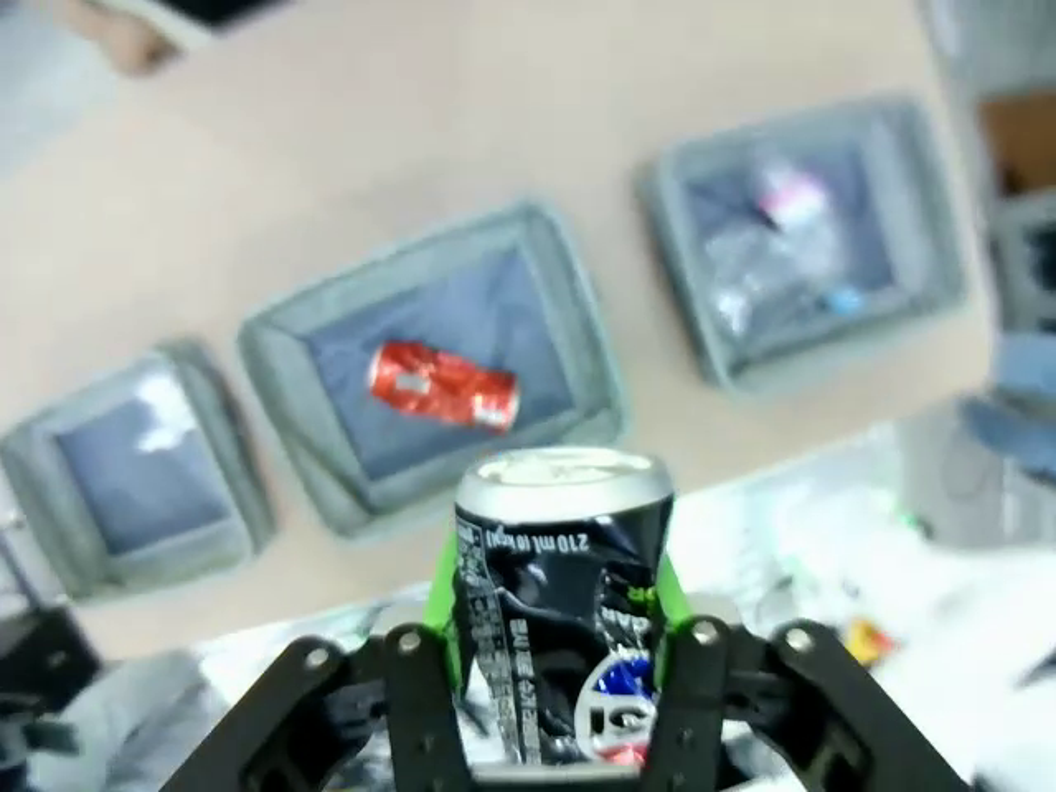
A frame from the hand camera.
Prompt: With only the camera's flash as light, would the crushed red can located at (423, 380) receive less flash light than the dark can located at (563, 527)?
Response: yes

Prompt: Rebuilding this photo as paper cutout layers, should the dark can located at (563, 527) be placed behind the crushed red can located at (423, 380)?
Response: no

